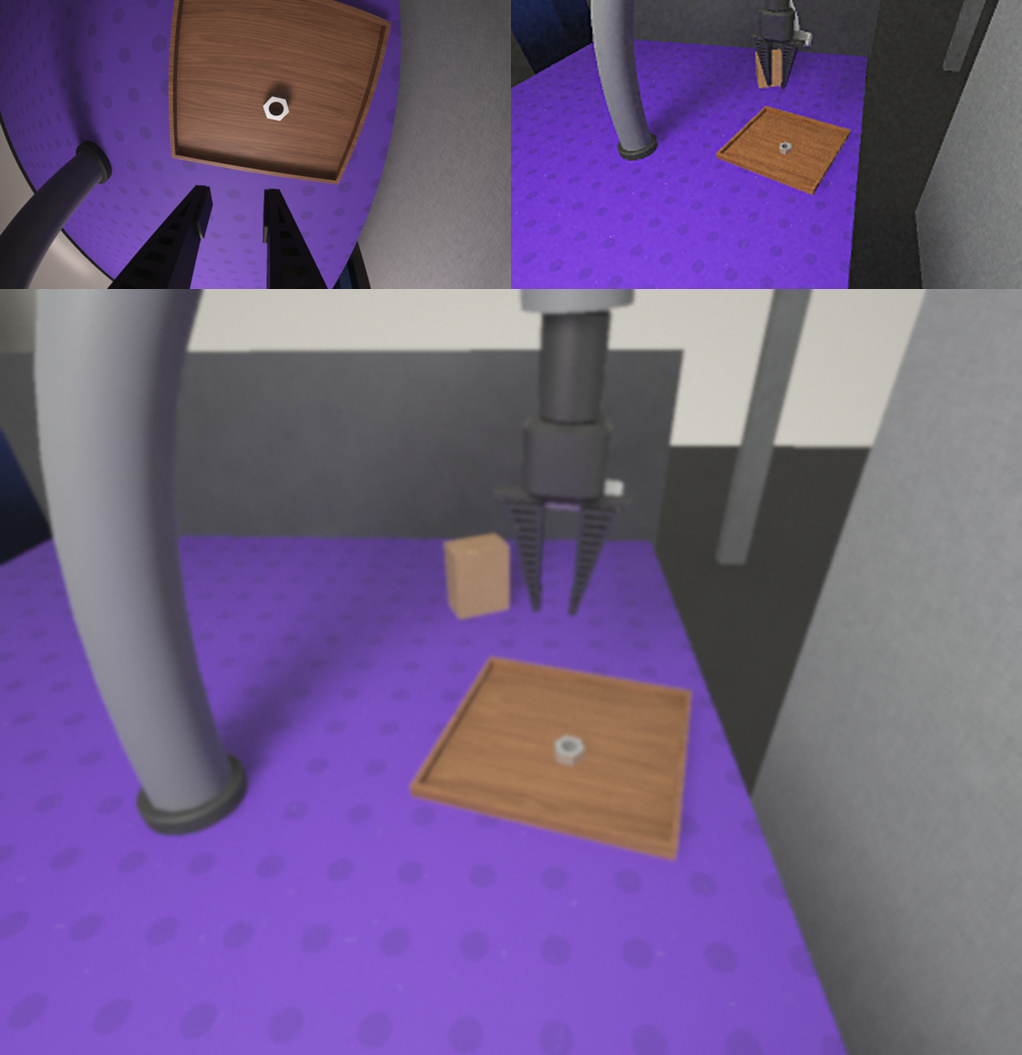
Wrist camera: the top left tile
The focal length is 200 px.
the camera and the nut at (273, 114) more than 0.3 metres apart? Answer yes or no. No
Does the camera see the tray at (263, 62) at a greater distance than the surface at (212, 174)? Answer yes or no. No
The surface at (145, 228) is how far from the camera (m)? Approximately 0.388 metres
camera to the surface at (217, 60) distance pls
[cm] Approximately 20.7 centimetres
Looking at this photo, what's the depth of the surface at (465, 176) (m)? Approximately 0.307 metres
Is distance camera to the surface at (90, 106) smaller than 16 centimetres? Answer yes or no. No
